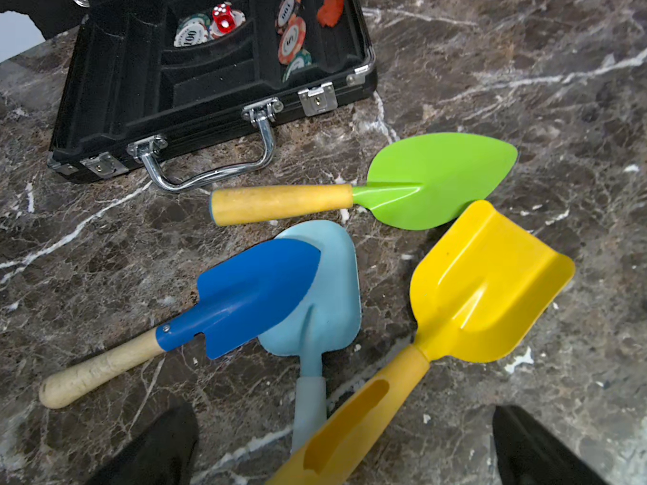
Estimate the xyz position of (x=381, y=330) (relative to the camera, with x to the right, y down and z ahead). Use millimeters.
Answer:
(38, 53, 204)

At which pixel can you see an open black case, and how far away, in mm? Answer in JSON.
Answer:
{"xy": [115, 85], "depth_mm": 337}

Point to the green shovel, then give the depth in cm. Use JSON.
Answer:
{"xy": [437, 178], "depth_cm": 22.7}

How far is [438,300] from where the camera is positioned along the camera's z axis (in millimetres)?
196

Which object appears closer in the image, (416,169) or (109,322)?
(416,169)

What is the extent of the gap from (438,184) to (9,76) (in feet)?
1.82

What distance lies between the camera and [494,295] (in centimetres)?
18.9

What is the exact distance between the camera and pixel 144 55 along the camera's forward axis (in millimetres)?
358

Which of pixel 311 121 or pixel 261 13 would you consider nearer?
pixel 311 121

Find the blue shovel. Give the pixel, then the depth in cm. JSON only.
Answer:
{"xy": [249, 292], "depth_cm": 22.1}

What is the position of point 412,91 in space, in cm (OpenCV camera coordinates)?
(7.6, -12.1, 26.6)

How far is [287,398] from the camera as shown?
0.671 feet

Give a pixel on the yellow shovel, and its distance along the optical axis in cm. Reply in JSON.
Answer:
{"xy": [487, 283], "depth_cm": 19.1}

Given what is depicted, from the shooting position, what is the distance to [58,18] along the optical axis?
1.498ft

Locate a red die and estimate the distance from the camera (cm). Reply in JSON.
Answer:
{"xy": [222, 17], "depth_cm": 32.1}

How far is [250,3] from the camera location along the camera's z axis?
321 millimetres

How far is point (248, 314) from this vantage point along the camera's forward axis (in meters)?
0.22

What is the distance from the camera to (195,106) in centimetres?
26.3

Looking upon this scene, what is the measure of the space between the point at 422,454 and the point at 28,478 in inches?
10.32

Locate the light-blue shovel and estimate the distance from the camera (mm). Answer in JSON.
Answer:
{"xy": [333, 303], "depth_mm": 207}

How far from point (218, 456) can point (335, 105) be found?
0.25 m

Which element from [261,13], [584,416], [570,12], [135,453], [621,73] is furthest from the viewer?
[261,13]

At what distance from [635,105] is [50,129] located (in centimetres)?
54.6
